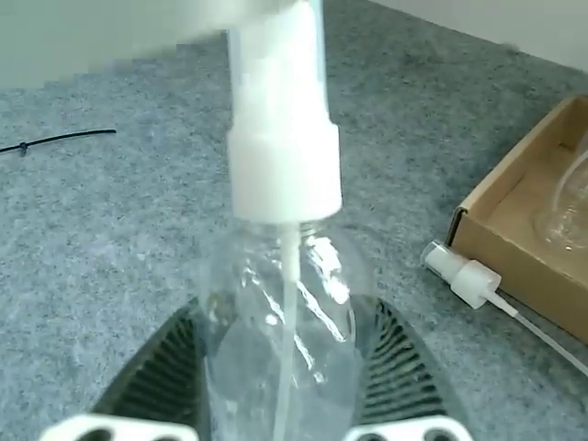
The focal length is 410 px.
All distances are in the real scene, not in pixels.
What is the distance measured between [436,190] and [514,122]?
0.350 feet

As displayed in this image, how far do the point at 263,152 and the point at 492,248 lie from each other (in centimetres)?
16.6

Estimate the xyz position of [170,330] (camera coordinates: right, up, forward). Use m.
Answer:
(-0.033, -0.027, 0.101)

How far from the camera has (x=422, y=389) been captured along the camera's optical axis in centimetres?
8.5

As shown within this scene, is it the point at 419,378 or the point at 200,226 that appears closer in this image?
the point at 419,378

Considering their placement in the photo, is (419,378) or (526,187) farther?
(526,187)

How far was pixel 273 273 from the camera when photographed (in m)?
0.108

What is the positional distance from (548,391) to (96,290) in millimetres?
253

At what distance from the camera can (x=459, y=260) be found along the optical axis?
23.4cm

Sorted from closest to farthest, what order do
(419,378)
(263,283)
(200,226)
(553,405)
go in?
(419,378) < (263,283) < (553,405) < (200,226)

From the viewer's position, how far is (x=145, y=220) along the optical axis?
28.9 cm

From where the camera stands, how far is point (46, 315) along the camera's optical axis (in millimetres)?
243

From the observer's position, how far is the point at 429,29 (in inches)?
17.65

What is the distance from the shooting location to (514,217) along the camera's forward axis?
0.271 meters

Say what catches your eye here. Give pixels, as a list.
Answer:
- cardboard box [501,230]
- black cable tie [55,140]
- clear bottle [280,313]

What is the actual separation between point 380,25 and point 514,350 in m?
0.374

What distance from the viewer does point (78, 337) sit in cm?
23.3

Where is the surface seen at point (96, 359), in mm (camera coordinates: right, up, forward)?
(-112, -75, 225)
